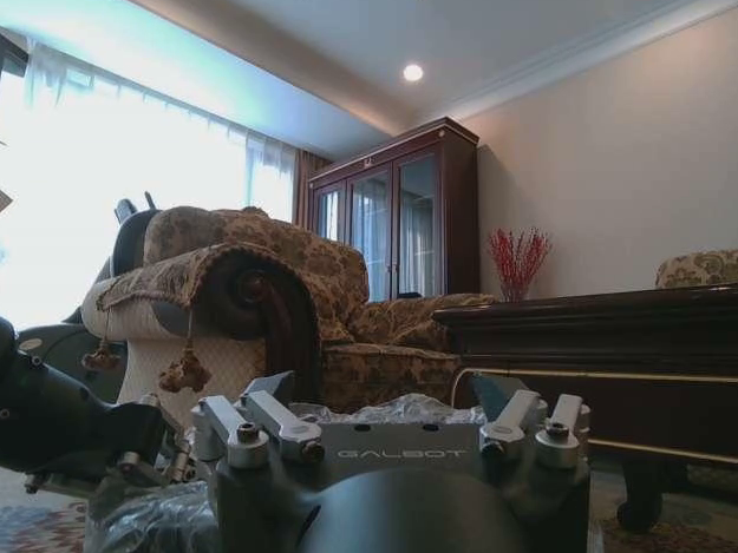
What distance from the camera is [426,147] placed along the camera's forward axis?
10.803ft

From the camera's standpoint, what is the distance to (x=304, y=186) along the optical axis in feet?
14.225

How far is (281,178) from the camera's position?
4282 mm

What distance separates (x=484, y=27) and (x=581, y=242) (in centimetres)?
150.3

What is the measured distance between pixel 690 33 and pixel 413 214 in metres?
1.894

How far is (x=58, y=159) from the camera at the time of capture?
118.49 inches

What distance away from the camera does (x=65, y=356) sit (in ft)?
7.249

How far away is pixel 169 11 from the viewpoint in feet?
8.640

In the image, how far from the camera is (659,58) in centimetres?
268.2

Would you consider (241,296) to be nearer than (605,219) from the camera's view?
Yes

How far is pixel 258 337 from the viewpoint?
1.043 meters

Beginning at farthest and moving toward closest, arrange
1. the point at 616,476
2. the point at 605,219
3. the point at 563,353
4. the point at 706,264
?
the point at 605,219 → the point at 706,264 → the point at 616,476 → the point at 563,353

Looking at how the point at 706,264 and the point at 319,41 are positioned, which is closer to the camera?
the point at 706,264

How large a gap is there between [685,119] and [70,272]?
150.09 inches

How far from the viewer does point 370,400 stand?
117.4 cm

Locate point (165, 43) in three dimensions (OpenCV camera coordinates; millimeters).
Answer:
(-1272, -1465, 2856)

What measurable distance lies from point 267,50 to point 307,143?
3.843ft

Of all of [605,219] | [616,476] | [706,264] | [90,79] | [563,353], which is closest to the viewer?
[563,353]

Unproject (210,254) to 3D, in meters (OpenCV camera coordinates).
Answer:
(-0.329, -0.046, 0.955)

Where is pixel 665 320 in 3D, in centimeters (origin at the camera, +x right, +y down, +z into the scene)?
(37.1, 5.5, 57.8)

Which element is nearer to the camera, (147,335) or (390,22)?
(147,335)

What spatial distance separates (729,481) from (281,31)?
3.243m

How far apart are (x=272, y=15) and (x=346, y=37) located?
0.497m
